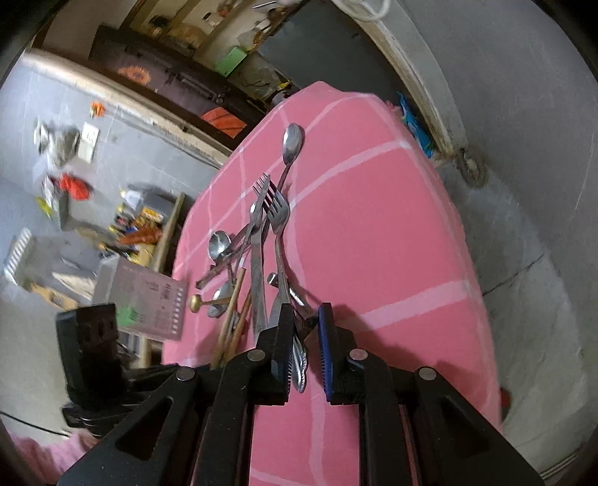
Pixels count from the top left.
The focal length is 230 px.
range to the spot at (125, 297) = 26.2 centimeters
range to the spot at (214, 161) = 76.2 centimeters
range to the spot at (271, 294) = 15.7 centimeters
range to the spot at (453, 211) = 9.7 centimeters
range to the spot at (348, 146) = 15.5 centimeters
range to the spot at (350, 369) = 7.4 centimeters
